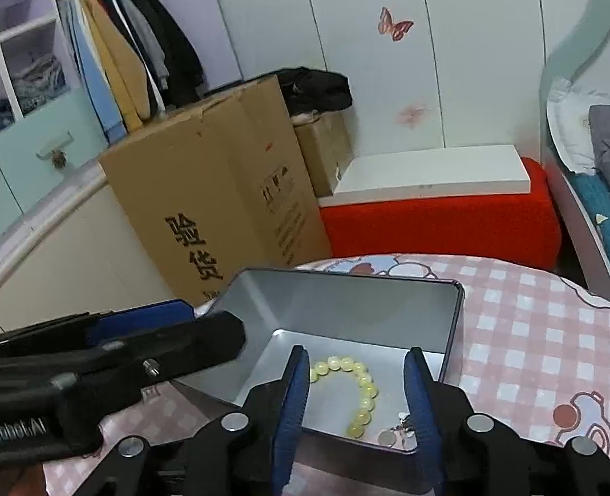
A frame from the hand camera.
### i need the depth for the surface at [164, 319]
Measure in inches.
around 7 inches

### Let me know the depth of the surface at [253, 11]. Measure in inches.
around 44 inches

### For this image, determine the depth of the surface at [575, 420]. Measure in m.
around 0.13 meters

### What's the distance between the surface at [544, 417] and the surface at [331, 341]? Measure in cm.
around 15 centimeters

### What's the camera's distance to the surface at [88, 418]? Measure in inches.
around 3 inches

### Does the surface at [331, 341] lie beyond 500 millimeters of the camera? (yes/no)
no

